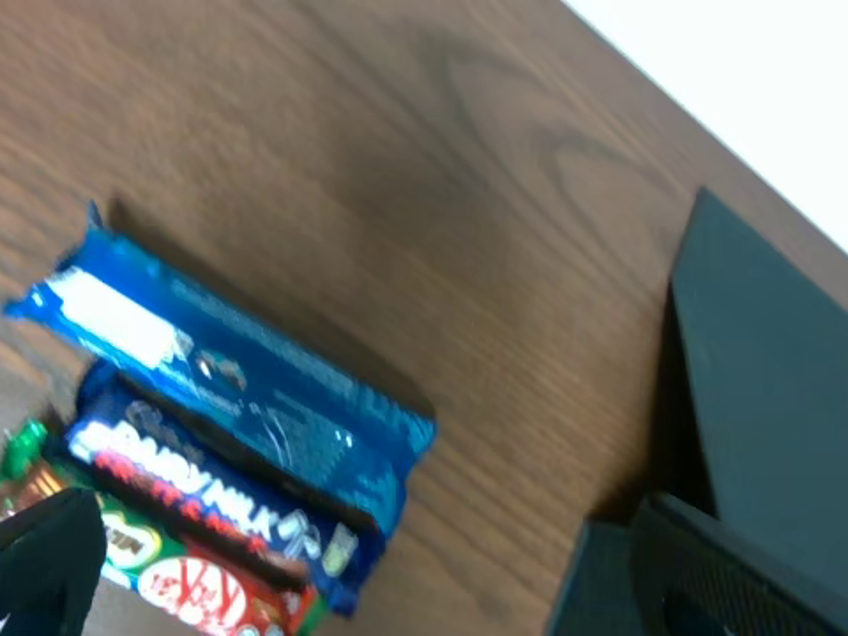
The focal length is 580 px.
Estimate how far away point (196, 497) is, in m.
0.22
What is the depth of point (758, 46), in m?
0.36
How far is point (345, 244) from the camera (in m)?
0.28
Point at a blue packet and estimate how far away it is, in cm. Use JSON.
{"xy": [115, 301], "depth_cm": 20.2}
